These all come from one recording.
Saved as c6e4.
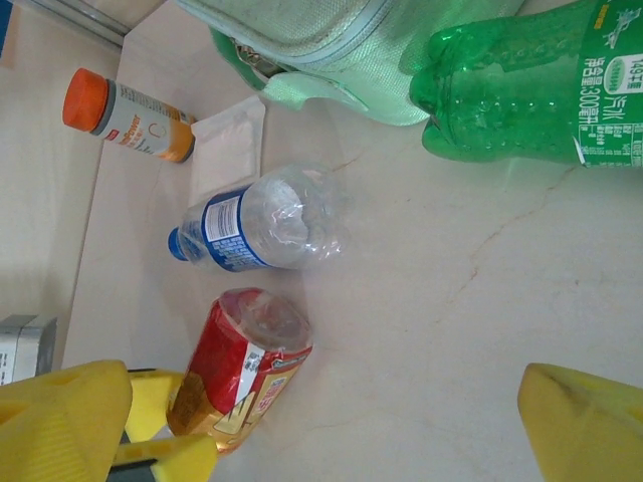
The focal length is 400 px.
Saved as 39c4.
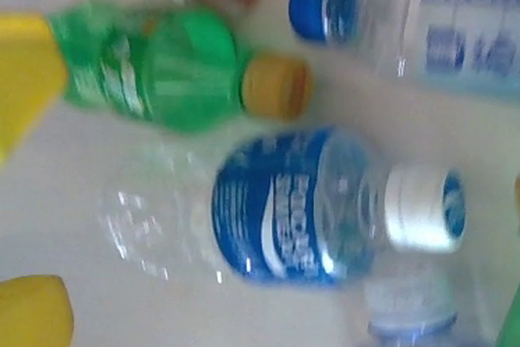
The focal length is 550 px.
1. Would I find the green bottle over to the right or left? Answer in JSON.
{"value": "left"}
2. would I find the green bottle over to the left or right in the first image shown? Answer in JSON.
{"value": "right"}
